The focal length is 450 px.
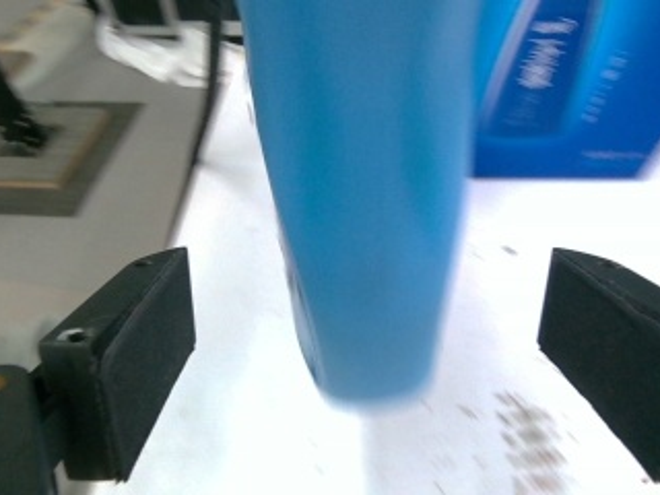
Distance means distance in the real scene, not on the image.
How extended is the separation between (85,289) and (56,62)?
1.363 meters

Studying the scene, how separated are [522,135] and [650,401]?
31.8cm

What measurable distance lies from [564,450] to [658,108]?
25.9 cm

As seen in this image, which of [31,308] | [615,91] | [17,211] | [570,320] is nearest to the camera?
[570,320]

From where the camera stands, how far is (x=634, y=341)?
0.074m

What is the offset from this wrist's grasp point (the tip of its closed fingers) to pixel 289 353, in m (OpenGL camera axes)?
(-0.033, -0.061, -0.172)

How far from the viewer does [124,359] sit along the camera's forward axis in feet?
0.228

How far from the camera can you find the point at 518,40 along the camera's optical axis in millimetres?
295

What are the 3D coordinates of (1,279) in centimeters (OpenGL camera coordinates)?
(-87.5, -8.5, -117.4)

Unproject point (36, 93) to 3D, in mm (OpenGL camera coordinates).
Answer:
(-1190, 622, -1787)

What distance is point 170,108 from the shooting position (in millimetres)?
1686

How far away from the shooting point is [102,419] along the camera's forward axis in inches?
2.57

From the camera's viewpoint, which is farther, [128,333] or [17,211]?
[17,211]

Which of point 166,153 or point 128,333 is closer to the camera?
point 128,333

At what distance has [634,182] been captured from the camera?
0.382 metres

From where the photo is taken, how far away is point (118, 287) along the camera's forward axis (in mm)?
80

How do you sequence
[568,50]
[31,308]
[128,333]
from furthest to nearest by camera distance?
1. [31,308]
2. [568,50]
3. [128,333]

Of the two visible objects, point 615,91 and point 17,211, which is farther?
point 17,211

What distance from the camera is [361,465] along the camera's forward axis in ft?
0.791

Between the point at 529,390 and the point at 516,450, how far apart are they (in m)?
0.037

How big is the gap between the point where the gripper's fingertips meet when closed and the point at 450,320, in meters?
0.203

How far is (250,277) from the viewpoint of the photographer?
0.325 m

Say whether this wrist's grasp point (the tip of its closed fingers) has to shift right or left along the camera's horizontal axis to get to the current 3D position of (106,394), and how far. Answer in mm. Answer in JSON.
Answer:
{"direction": "left", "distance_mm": 40}

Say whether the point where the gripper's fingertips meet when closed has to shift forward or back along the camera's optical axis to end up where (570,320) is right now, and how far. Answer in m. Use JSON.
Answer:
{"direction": "back", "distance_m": 0.021}

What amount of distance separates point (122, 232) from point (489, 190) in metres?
1.158

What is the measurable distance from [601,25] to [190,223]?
321 millimetres

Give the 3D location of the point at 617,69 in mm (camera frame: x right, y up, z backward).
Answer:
(198, 123, -309)
